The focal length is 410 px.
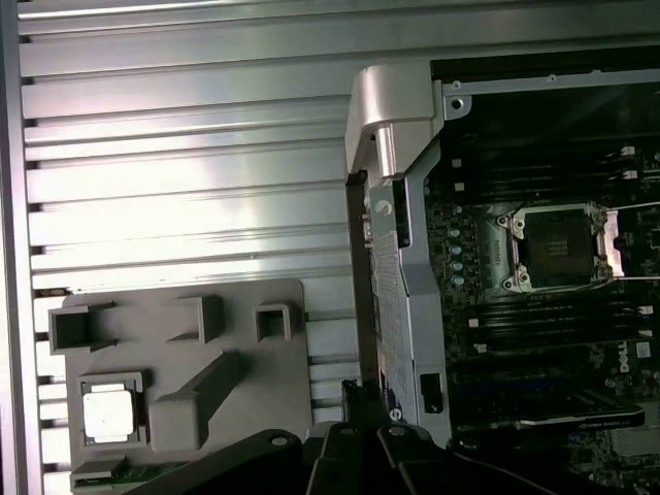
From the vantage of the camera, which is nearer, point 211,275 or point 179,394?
point 179,394

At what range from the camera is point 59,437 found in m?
0.366

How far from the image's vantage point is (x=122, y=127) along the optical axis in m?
0.374

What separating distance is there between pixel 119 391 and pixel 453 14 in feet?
1.468

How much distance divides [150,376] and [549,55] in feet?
1.231

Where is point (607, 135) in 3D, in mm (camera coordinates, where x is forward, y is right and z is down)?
(340, 235, -101)

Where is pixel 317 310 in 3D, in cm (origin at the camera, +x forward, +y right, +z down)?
(36.7, -1.0, 5.0)

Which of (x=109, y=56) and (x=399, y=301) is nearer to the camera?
(x=399, y=301)

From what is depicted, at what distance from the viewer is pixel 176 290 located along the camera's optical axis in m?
0.364

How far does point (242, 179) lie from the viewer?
371 millimetres

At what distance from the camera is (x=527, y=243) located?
13.77 inches

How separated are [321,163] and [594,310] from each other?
0.271m

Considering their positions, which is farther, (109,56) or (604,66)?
(109,56)

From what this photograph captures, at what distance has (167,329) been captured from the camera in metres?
0.361

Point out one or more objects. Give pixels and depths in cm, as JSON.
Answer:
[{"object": "grey fixture", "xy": [259, 398], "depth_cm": 36.1}, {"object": "case", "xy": [396, 259], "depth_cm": 22.1}]

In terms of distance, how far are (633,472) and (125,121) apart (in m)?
0.547

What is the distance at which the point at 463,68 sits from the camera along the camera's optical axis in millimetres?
205

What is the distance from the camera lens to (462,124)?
0.934 ft
